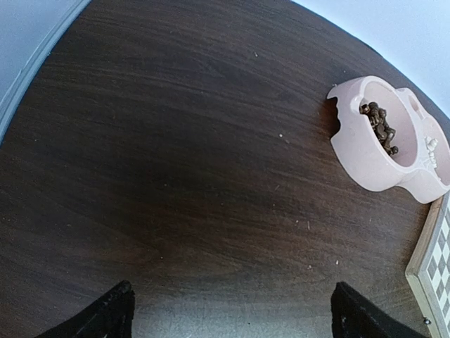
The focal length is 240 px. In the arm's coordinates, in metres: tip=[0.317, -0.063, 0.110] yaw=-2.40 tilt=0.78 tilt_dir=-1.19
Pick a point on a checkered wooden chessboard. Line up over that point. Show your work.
Checkered wooden chessboard: at (429, 267)
Going straight down, the gripper lands at: (194, 272)
Error right in the image ≈ 0.345 m
Error up in the image ≈ -0.035 m, ignoring height (the point only appears above the landing spot because of the viewpoint)
Image right, in the arm's axes = (cos(yaw), sin(yaw)) = (cos(-2.40), sin(-2.40)) = (-0.737, -0.675)
Image up, in the arm's axes = (-sin(yaw), cos(yaw)) = (0.675, -0.737)
Move = error right × image right + error up × image up = 0.345 × (-0.737, -0.675) + (-0.035) × (0.675, -0.737) = (-0.278, -0.207) m
Goal = tip + move = (0.317, -0.063) + (-0.278, -0.207) = (0.039, -0.270) m
Distance to move = √((-0.278)² + (-0.207)²) = 0.347 m
Lined up before moving (within 0.02 m)? 0.347 ≥ 0.02, so no
